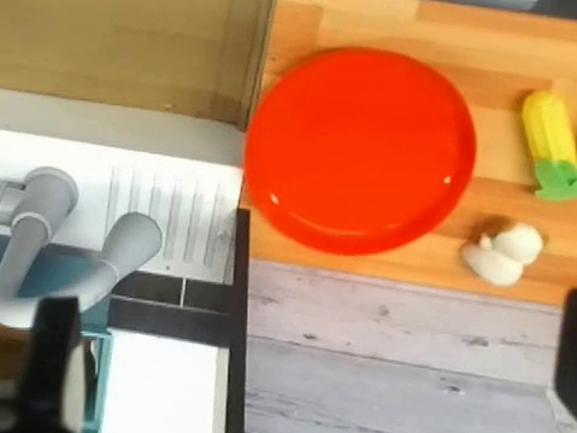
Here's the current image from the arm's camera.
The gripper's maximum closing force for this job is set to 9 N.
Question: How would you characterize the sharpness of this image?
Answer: Somewhat soft and blurry

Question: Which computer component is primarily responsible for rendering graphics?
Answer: The graphics processing unit (GPU)

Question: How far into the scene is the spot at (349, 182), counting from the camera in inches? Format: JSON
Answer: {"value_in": 29.0}

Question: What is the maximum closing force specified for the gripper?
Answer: The maximum closing force is specified as 9 N.

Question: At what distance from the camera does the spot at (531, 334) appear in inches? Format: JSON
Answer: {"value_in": 29.5}

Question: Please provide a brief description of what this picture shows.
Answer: The picture shows a toy-like kitchen scene viewed from above, with a round red plate on a wood-patterned surface, a yellow and green corn-like object, a small white object, and a sink area with a grey faucet.

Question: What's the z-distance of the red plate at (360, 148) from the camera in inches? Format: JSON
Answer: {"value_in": 28.5}

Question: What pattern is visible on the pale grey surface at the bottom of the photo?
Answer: It has a wood-plank pattern with visible grain and knots.

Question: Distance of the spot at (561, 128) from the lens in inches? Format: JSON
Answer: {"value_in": 27.2}

